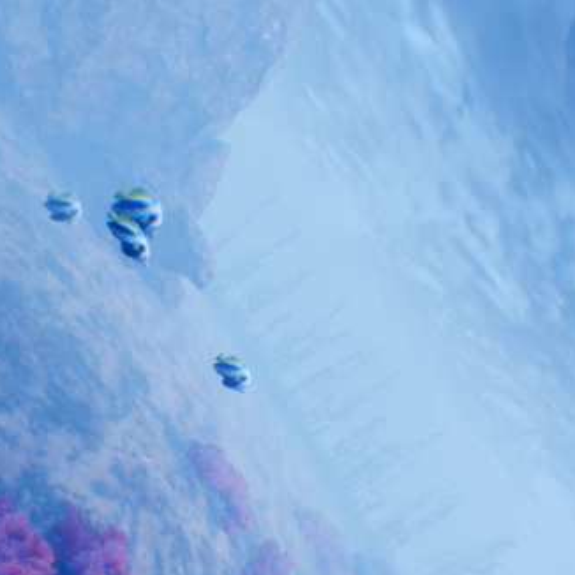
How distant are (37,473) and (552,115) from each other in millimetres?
15189

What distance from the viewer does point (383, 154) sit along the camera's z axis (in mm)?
31595

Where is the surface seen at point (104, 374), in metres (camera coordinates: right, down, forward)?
(-4.27, 2.07, 12.70)

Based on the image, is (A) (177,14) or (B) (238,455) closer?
(B) (238,455)

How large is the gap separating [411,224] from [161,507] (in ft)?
86.4

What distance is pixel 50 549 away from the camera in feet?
22.2

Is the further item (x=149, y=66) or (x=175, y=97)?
(x=175, y=97)

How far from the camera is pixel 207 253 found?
72.6ft

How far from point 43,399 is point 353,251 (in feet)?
164

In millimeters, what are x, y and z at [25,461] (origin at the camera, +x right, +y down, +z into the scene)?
(-4197, 2775, 8373)

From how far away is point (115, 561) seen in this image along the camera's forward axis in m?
7.63

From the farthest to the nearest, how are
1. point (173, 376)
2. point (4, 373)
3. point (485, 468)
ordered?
point (485, 468), point (173, 376), point (4, 373)

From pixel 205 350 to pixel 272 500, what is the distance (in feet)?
28.8

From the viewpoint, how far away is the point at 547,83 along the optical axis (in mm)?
15826

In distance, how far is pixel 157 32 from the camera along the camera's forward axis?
21388mm

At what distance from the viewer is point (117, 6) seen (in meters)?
19.6

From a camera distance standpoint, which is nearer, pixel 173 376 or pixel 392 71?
pixel 173 376

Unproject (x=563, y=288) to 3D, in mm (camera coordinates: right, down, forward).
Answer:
(9575, 262, 20918)

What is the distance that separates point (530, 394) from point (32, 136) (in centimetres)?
2703

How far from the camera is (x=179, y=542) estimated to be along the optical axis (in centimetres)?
1041

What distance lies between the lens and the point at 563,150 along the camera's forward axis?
16675mm

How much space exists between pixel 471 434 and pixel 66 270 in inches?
1982

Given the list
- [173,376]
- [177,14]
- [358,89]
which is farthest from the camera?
[358,89]
